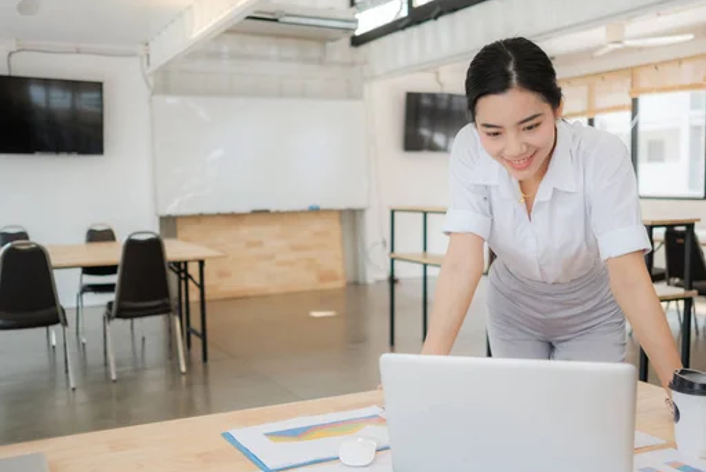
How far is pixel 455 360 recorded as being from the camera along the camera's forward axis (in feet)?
3.16

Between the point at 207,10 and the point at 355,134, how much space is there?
3044mm

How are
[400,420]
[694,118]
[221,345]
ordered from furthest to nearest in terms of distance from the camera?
[694,118] > [221,345] > [400,420]

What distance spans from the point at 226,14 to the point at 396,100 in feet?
13.1

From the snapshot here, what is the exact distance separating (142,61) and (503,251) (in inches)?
257

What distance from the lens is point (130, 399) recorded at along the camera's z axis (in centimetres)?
395

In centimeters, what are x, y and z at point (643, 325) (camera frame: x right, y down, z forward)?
(55, 17, 132)

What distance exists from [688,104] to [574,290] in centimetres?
700

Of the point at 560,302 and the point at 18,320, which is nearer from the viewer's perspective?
the point at 560,302

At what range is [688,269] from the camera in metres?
3.78

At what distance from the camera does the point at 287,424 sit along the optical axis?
1341mm

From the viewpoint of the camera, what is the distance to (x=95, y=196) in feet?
23.7

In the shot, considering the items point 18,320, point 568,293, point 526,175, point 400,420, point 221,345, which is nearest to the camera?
point 400,420

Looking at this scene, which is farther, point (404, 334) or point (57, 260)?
point (404, 334)

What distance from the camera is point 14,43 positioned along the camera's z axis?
6791 millimetres

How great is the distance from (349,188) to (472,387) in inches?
287

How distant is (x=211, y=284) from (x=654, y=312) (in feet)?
21.9

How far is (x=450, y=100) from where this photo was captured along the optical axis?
881cm

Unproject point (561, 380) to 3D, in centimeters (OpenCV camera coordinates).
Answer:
(28, 19, 92)

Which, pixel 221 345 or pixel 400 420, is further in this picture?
pixel 221 345

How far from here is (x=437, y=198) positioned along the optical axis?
8.96m

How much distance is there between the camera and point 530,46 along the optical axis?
1268 millimetres

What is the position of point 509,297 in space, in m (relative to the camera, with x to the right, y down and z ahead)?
(0.39, 0.15, 1.74)
